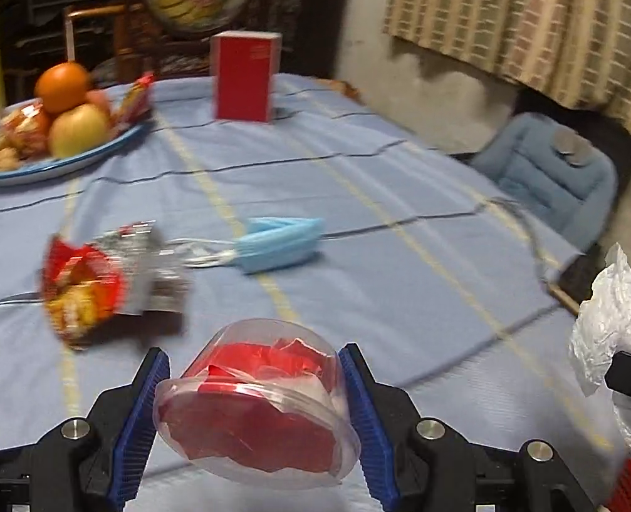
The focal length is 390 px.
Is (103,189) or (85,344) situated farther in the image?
(103,189)

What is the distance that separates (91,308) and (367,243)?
22.4cm

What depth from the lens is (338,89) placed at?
4.605 feet

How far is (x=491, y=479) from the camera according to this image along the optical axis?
67 mm

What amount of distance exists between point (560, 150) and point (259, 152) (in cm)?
81.3

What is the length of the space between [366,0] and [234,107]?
1.284 meters

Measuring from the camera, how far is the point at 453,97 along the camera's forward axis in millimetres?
1206

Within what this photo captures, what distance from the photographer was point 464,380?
22.4 cm

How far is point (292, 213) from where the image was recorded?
1.150 feet

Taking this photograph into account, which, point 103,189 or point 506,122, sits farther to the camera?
point 506,122

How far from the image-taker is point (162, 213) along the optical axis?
1.054ft

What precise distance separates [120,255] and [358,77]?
1657mm

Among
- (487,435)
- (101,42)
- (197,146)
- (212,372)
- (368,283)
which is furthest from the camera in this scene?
(101,42)

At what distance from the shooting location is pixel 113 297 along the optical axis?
0.187 m

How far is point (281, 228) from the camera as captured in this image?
0.903 ft

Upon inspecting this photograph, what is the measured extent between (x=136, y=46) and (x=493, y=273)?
0.568 meters

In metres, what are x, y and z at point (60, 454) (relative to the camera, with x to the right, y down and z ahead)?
(-0.048, 0.040, 0.056)

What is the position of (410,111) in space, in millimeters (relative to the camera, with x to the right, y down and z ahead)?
(385, -555, 1403)

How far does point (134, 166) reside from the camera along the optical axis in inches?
15.22

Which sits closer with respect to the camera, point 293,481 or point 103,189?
point 293,481

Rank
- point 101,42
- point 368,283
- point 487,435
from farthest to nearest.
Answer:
point 101,42 → point 368,283 → point 487,435

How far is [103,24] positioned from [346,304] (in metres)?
3.940

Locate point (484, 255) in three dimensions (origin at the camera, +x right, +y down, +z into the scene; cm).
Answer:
(16.0, -0.1, 34.1)
